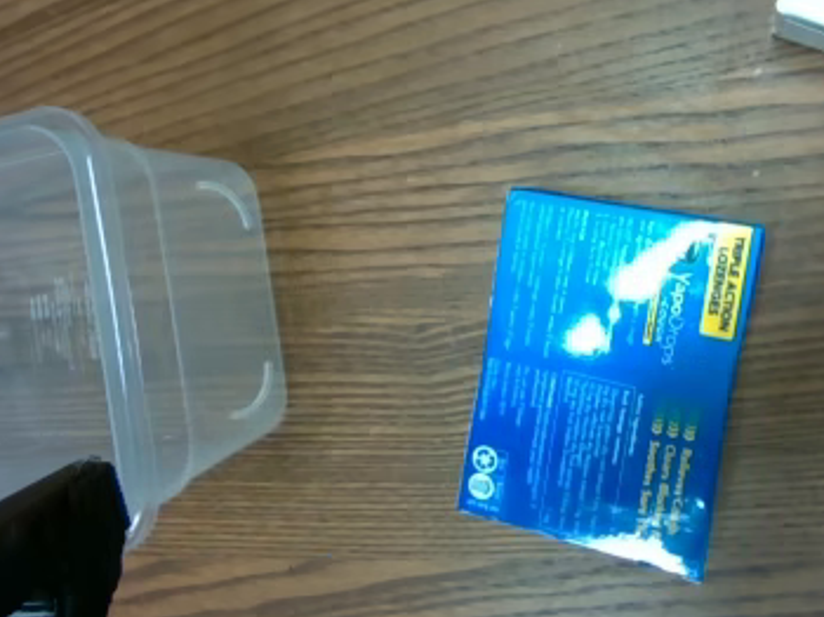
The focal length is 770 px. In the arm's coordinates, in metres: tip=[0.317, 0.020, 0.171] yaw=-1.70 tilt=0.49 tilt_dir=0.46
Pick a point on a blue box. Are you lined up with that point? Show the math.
Blue box: pixel (620, 279)
Going straight down, the gripper lands at: (615, 325)
Error right in the image ≈ 0.001 m
Error up in the image ≈ 0.014 m
Image right, in the arm's axes = (cos(yaw), sin(yaw)) = (cos(-1.70), sin(-1.70)) = (-0.129, -0.992)
Image up, in the arm's axes = (-sin(yaw), cos(yaw)) = (0.992, -0.129)
Move = error right × image right + error up × image up = 0.001 × (-0.129, -0.992) + 0.014 × (0.992, -0.129) = (0.014, -0.003) m
Goal = tip + move = (0.317, 0.020) + (0.014, -0.003) = (0.331, 0.017) m
Length of the move = √(0.014² + (-0.003)²) = 0.014 m
Lined up (within 0.02 m)? 0.014 < 0.02, so yes
